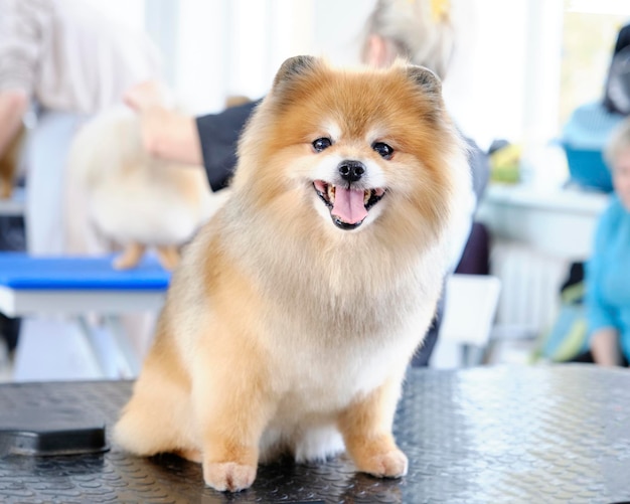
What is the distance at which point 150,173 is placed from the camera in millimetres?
2023

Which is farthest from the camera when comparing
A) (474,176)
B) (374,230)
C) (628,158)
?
(628,158)

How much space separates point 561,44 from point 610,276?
1289 millimetres

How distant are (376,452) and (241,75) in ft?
12.1

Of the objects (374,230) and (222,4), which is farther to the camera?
(222,4)

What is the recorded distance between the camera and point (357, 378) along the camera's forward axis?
993mm

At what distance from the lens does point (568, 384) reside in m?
1.56

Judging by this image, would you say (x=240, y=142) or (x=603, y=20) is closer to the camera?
(x=240, y=142)

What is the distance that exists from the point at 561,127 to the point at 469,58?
245 centimetres

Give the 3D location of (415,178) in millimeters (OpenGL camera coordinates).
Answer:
(105, 77, -952)

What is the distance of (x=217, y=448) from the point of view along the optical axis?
100 cm

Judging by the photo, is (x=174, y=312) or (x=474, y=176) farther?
(x=474, y=176)

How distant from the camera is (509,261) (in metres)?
3.76

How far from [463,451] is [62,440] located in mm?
501

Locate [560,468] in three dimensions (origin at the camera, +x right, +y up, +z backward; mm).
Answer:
(294, -260, -1094)

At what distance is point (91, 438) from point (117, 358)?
1675 millimetres

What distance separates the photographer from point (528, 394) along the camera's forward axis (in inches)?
58.1

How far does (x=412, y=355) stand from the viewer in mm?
1103

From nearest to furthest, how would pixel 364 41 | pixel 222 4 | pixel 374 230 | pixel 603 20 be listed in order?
1. pixel 374 230
2. pixel 364 41
3. pixel 603 20
4. pixel 222 4

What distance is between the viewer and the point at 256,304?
3.19 ft

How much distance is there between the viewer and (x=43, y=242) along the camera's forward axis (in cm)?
308

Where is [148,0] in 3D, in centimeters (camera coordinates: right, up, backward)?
(-89, 135, -488)

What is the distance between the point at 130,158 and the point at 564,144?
1.86 m
